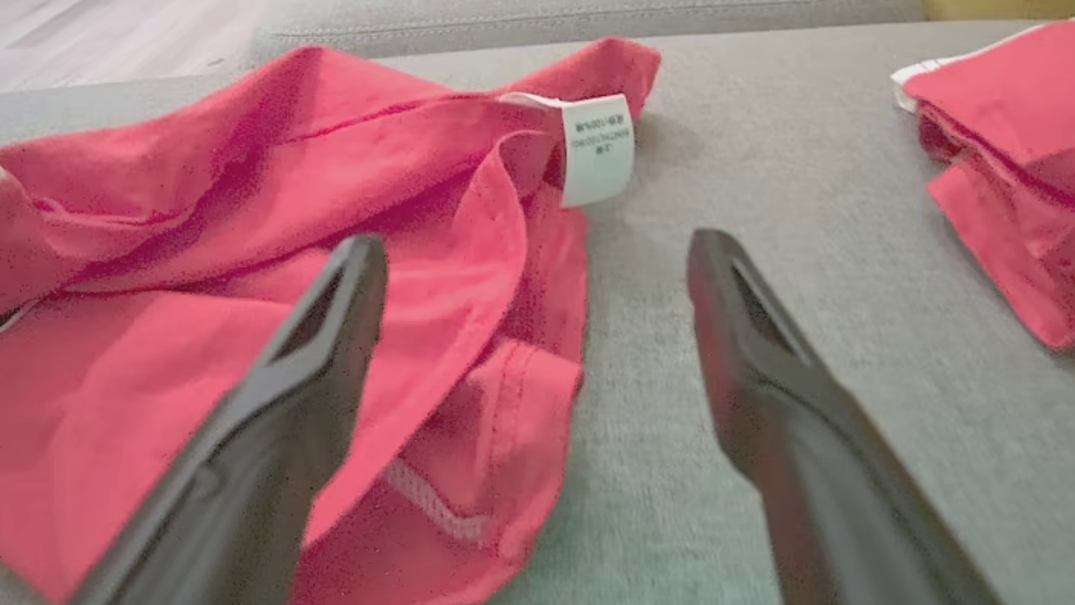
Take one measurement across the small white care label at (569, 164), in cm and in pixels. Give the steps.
Actual span ≈ 3.2 cm
Edge pixels: (569, 103), (569, 207)
Span in pixels = 207 − 103 = 104 px
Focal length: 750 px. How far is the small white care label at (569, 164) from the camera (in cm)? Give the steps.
Distance = focal length × actual span ÷ span in pixels = 750 × 3.2 ÷ 104 = 23.1 cm
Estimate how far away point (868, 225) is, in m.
0.242
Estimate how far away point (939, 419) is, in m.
0.182
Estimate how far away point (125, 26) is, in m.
1.685
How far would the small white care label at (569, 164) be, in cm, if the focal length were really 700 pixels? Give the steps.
Distance = focal length × actual span ÷ span in pixels = 700 × 3.2 ÷ 104 = 21.5 cm
